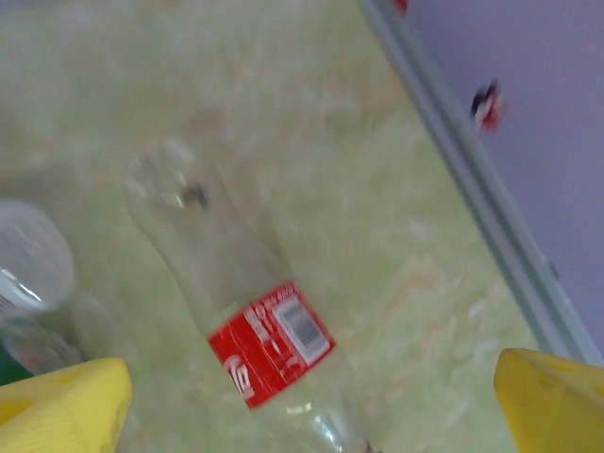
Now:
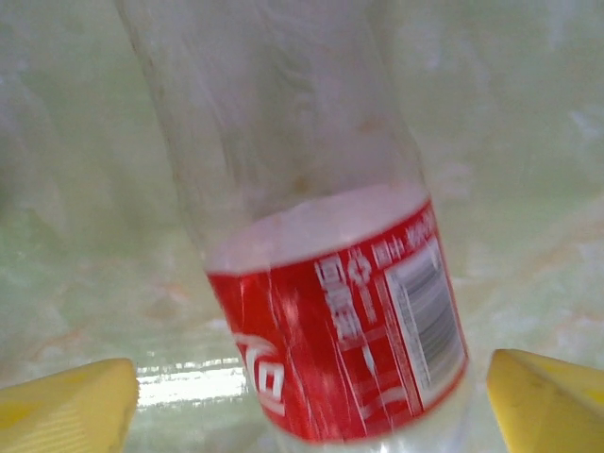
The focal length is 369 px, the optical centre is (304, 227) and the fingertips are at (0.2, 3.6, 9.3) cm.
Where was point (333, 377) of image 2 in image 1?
[264, 359]
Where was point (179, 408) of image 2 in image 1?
out of view
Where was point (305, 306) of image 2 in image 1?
[244, 332]
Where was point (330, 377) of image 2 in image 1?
[263, 359]
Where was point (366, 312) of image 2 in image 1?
[268, 327]
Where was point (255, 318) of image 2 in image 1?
[229, 346]
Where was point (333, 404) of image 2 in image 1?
[268, 373]
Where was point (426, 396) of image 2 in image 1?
[308, 360]
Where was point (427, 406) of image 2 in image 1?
[309, 364]
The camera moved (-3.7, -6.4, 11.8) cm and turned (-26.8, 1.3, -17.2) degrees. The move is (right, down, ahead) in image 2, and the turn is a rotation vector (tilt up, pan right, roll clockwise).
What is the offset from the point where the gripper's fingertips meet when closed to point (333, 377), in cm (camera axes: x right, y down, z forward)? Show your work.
Match in image 1: (264, 359)
Lens distortion: small
Without the rotation = (264, 359) rotated by (26.8, -1.3, 17.2) degrees = (247, 165)
Disparity in y = 165 - 377 = -212 px
Pixels from centre = 165 - 227 = -62 px
Depth = (focal length * move down - pixels from centre * move ahead) / disparity = (369 * (-6.4) - (-62) * 11.8) / (-212) = (-2361.6 - (-731.6)) / (-212) = -1630 / (-212) = 7.7 cm
Right of the camera = (x - centre x) * depth / focal length = (333 - 304) * 7.7 / 369 = 0.6 cm
Down from the camera = (y - centre y) * depth / focal length = (377 - 227) * 7.7 / 369 = 3.1 cm
Offset = (right, down, depth) - fingertips = (0.6, 3.1, 7.7) - (0.2, 3.6, 9.3) = (0.4, -0.5, -1.6) cm
Between the fingers? maybe
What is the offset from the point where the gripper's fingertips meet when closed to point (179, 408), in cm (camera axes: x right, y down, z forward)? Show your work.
Match in image 1: out of view, so can't triangulate
Depth ≈ 14.7 cm
Right of the camera = (x - centre x) * depth / focal length = (179 - 304) * 14.7 / 369 = -5.0 cm
Down from the camera = (y - centre y) * depth / focal length = (408 - 227) * 14.7 / 369 = 7.2 cm
Offset = (right, down, depth) - fingertips = (-5.0, 7.2, 14.7) - (0.2, 3.6, 9.3) = (-5.2, 3.6, 5.4) cm
Between the fingers? no
